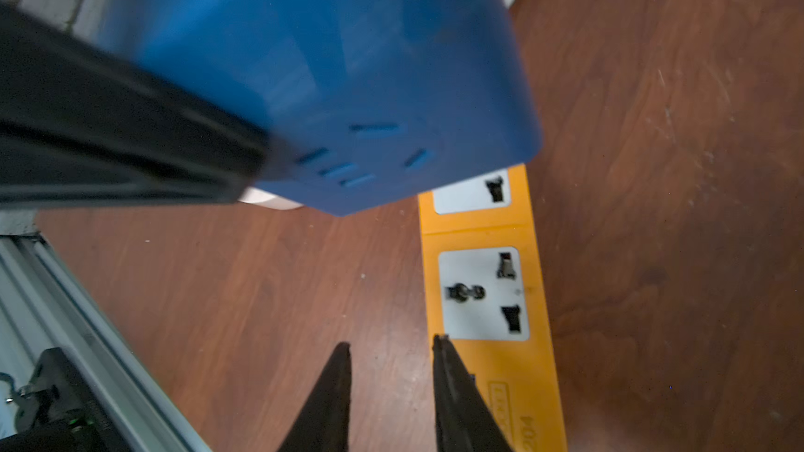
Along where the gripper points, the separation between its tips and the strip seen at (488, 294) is 0.031 m.
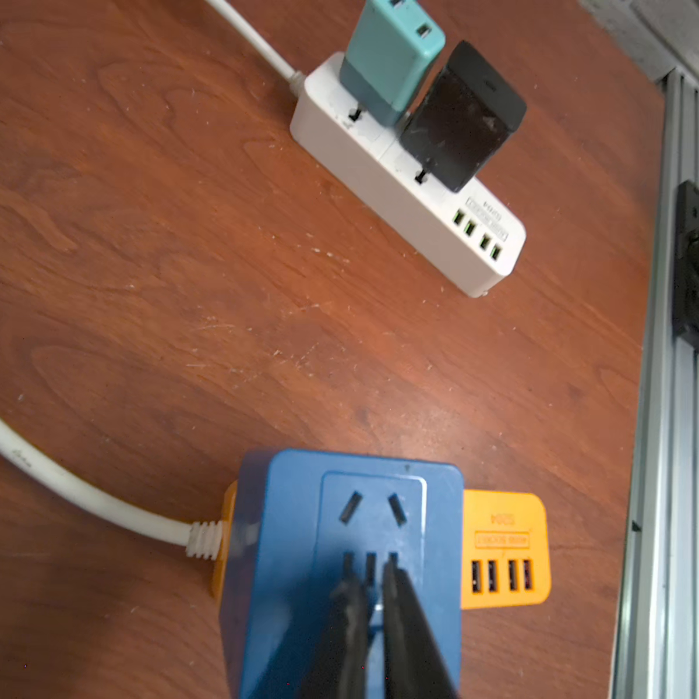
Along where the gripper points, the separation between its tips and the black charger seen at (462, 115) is 0.167 m.
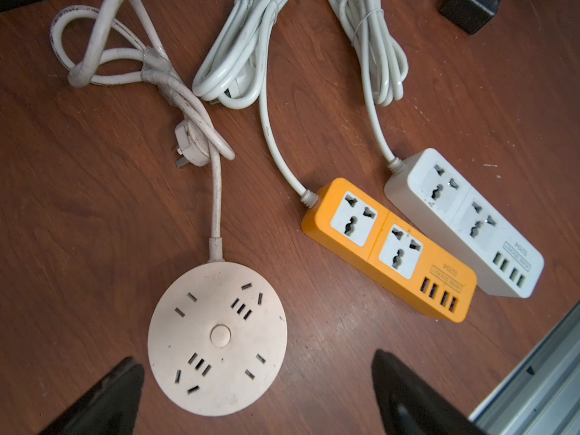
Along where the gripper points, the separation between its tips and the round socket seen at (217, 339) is 0.059 m.
